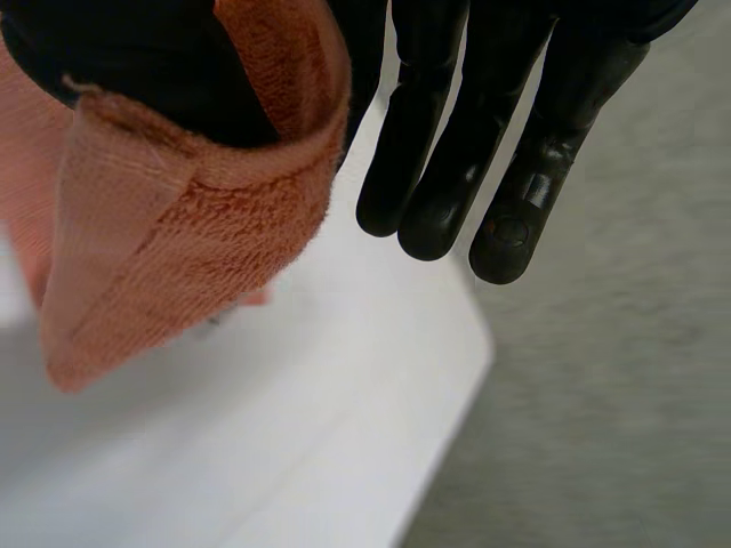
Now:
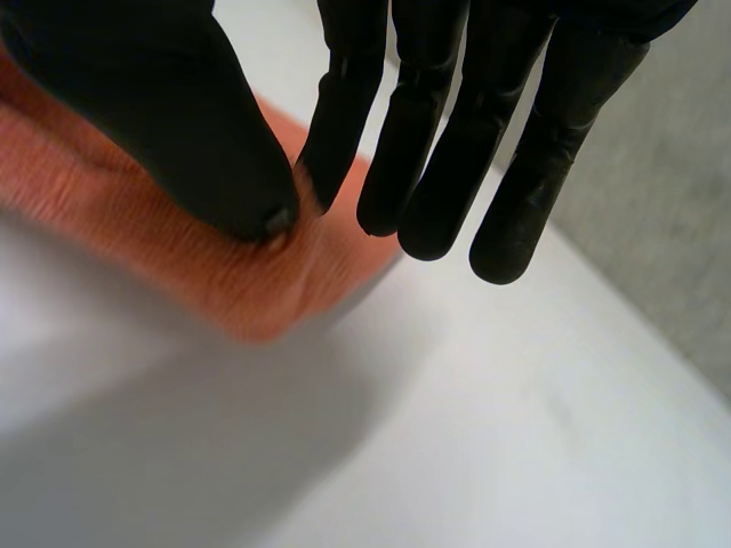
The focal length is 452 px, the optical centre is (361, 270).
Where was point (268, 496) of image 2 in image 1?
[33, 284]
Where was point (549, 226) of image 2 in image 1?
hidden
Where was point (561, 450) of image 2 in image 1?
[287, 317]
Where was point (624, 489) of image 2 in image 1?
[328, 351]
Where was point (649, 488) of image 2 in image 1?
[353, 356]
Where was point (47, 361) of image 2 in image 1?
out of view
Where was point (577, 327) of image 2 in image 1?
[368, 246]
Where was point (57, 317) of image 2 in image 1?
out of view
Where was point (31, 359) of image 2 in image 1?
out of view
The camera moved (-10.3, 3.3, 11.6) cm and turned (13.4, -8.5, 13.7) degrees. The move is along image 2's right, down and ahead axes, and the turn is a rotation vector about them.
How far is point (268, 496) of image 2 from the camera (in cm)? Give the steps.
Match in image 1: (33, 284)
Lens distortion: small
Without the rotation = (33, 284) rotated by (-13.4, 8.5, -13.7) degrees = (136, 454)
Parallax in x = 136 - 268 = -132 px
Pixels from centre = 136 - 361 = -225 px
Depth = (focal length × move right - pixels from centre × move ahead) / parallax = (452 × (-10.3) - (-225) × 11.6) / (-132) = (-4655.6 - (-2610)) / (-132) = -2045.6 / (-132) = 15.5 cm
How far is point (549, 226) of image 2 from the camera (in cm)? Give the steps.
Match in image 1: hidden, so can't triangulate
Depth by eye ≈ 62.0 cm
